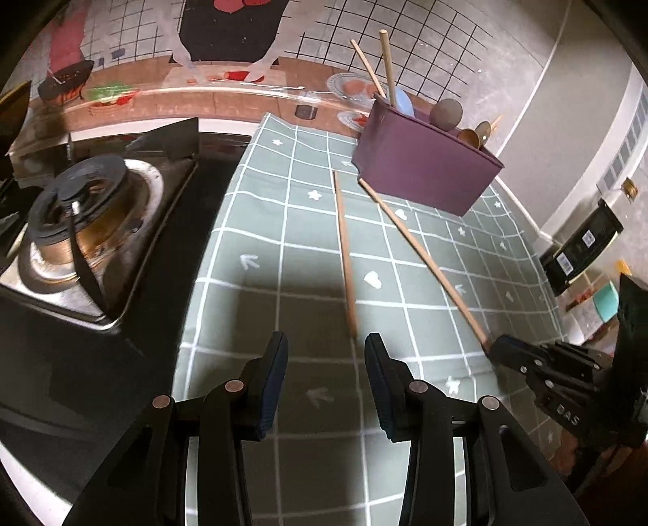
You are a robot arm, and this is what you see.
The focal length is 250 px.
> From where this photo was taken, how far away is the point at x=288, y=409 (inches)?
4.8 in.
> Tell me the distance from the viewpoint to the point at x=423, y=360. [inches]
6.5 in.
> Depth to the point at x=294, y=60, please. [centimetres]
26.8 cm.
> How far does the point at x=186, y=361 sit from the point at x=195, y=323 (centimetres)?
2.5 cm.
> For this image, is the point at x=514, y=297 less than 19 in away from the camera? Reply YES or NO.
YES.
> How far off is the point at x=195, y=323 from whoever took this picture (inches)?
5.3 in.
